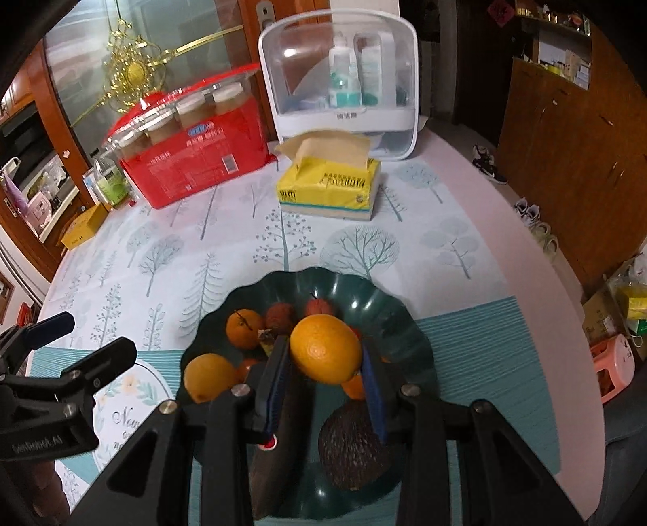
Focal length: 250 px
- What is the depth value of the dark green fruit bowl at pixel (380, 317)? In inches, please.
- approx. 8.9 inches
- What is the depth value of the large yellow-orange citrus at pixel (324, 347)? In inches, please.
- approx. 4.1 inches
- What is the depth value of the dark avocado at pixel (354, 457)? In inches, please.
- approx. 5.0 inches
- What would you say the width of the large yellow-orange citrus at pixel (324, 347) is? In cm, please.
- approx. 3.5 centimeters
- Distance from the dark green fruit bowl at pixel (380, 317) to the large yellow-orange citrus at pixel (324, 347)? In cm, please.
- approx. 13.3 centimeters
